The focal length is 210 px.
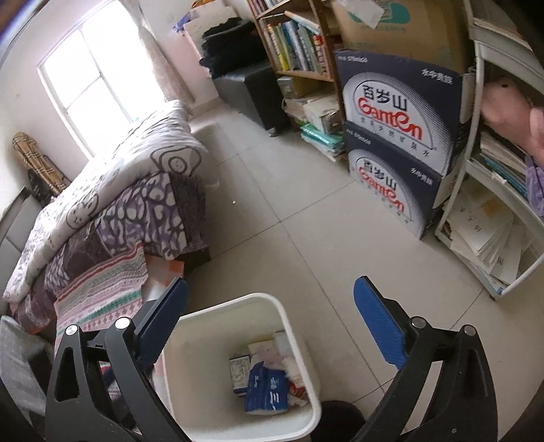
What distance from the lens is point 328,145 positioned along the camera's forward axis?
0.72 meters

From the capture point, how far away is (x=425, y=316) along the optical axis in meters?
0.39

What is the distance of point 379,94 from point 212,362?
2.394 ft

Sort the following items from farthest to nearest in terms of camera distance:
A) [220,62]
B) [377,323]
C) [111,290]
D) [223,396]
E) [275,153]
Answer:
1. [220,62]
2. [275,153]
3. [111,290]
4. [223,396]
5. [377,323]

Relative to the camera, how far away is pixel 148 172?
496mm

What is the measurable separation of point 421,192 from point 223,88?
5.541 ft

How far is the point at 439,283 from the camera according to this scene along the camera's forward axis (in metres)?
0.42

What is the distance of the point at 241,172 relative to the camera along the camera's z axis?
3.280 feet

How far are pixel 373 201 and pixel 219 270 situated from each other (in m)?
0.58

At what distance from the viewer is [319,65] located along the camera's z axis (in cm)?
54.5

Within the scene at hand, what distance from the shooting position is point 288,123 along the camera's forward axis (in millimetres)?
1086

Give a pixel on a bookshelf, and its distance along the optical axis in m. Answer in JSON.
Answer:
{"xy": [296, 44], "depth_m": 0.609}

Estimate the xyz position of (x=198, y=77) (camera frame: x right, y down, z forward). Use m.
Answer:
(-0.825, -1.611, 1.824)

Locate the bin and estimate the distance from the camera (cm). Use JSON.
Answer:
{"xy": [238, 301], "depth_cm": 29.7}

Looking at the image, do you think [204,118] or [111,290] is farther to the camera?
[204,118]

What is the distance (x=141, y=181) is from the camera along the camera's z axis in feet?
1.61

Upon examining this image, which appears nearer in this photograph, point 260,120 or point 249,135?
point 260,120

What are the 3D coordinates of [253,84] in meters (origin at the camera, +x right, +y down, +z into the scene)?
(-0.094, -0.670, 0.863)

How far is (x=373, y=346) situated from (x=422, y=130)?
20.07 inches
